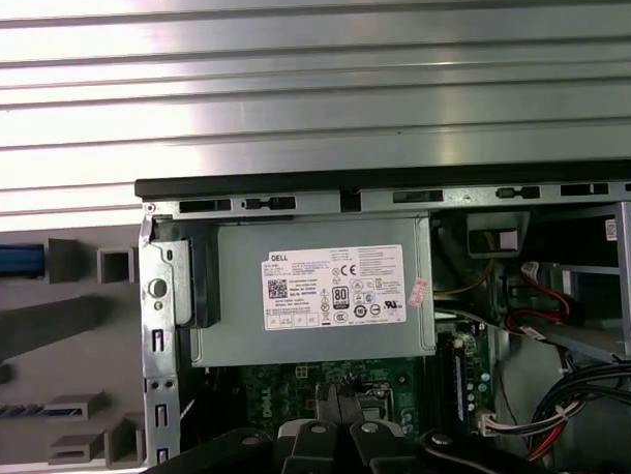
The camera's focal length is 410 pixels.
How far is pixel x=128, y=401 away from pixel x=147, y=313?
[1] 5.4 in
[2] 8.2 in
2
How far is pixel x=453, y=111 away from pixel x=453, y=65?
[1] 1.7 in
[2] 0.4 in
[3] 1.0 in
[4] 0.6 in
1
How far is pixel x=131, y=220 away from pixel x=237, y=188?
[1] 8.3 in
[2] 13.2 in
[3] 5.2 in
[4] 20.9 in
1
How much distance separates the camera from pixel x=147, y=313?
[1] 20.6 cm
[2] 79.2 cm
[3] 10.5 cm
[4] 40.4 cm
1
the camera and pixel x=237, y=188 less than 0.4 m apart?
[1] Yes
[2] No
1
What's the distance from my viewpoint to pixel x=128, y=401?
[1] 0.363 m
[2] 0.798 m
1
